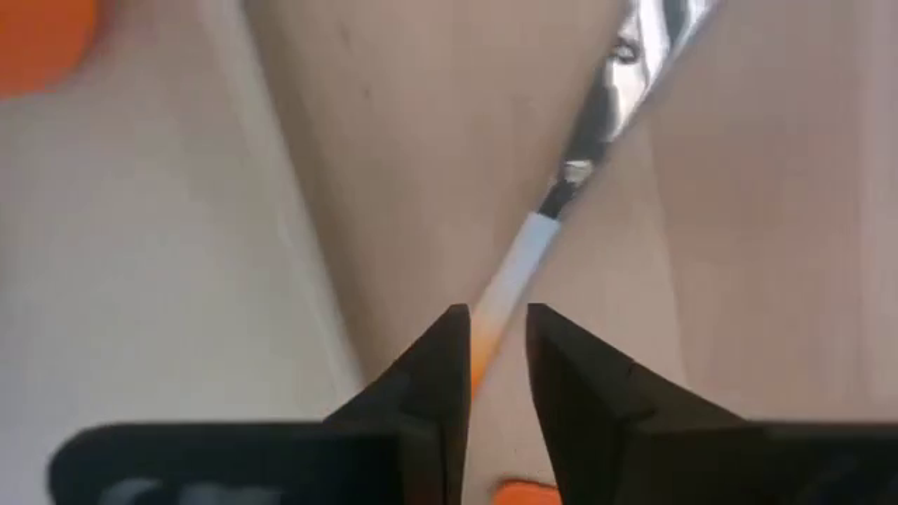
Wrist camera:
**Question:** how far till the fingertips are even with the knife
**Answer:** 2.6 centimeters forward.

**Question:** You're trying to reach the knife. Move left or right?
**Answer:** I'm going with right.

